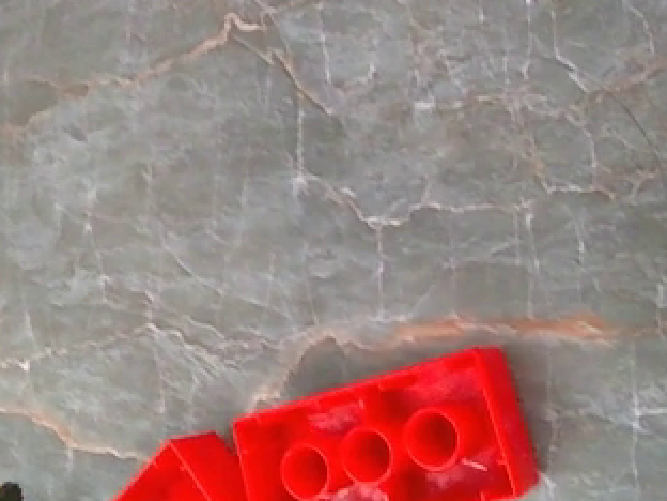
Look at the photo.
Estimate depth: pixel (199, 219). Around 240mm.
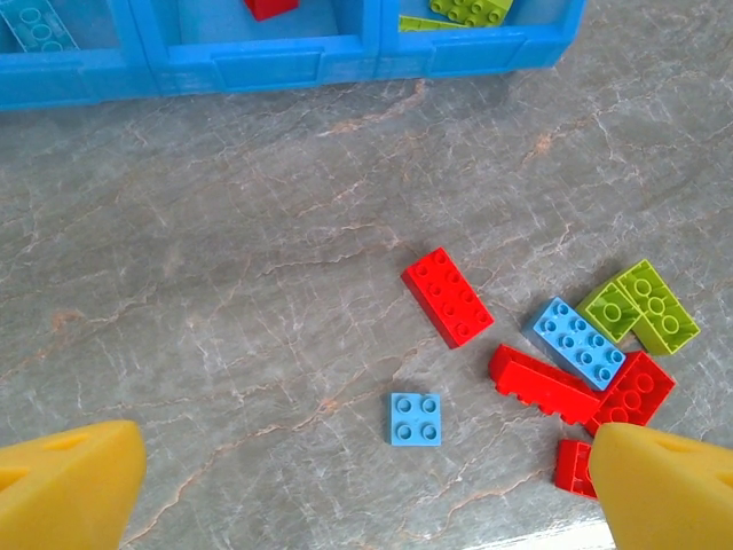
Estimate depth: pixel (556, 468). Around 305mm.
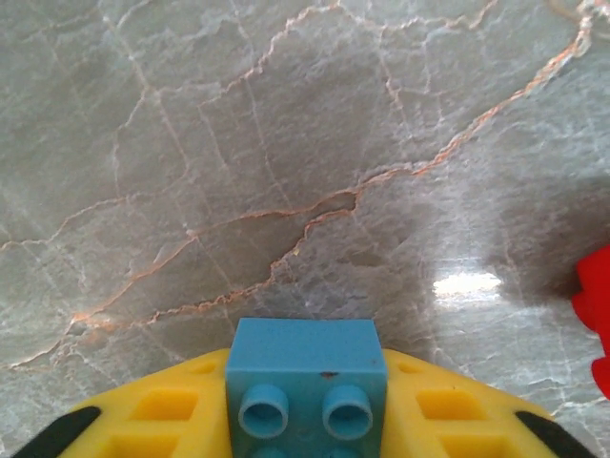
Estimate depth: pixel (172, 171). Around 80mm.
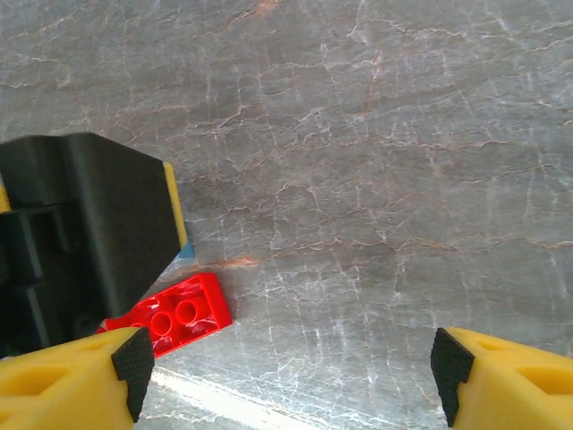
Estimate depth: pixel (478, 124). Around 191mm.
